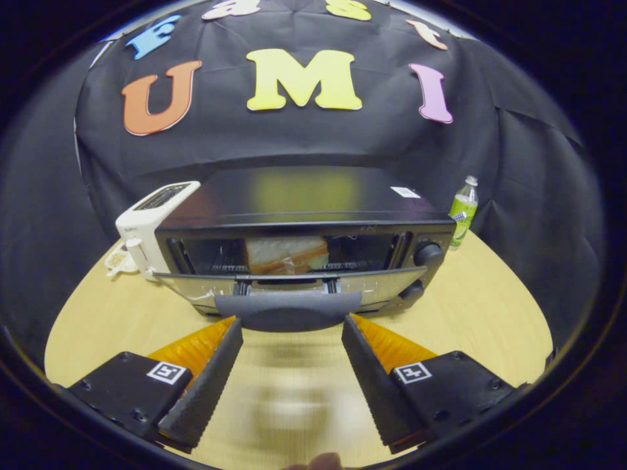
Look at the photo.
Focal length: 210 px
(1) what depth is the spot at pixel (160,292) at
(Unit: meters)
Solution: 0.288
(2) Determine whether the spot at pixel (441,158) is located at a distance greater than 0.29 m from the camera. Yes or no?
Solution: yes
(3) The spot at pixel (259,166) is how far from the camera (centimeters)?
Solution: 60.8
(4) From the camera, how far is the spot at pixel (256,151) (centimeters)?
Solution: 58.3
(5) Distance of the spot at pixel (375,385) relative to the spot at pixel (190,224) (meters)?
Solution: 0.201
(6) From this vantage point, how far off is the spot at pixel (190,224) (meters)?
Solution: 0.172
